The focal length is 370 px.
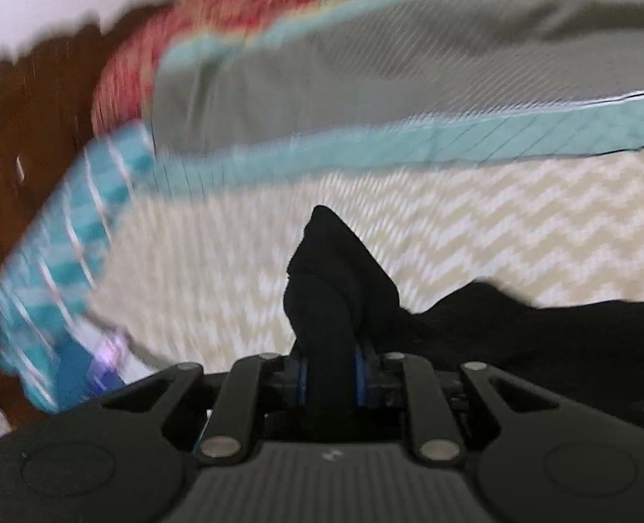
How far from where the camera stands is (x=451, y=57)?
1.474 feet

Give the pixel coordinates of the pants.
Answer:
(337, 275)

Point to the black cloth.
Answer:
(586, 356)

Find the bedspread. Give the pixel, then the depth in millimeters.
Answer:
(487, 210), 287 millimeters

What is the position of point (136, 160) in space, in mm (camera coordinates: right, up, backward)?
(-413, 222, -735)

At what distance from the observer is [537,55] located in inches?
14.26

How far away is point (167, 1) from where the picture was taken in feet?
3.747

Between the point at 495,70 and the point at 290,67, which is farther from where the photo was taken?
the point at 290,67

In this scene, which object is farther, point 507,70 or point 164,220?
point 164,220

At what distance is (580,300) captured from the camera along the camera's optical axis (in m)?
0.201

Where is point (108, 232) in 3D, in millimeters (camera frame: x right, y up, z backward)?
(-435, 57, -670)

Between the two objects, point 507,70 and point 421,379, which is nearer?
point 421,379

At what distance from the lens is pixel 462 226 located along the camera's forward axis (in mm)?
292

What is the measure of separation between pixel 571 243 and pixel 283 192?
332 mm

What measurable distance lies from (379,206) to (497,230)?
0.122 m

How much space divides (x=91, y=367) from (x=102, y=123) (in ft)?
2.297

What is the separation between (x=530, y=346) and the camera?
169mm

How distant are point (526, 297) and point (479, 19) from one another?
0.414m

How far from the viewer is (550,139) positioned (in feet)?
0.955

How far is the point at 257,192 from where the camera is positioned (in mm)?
490
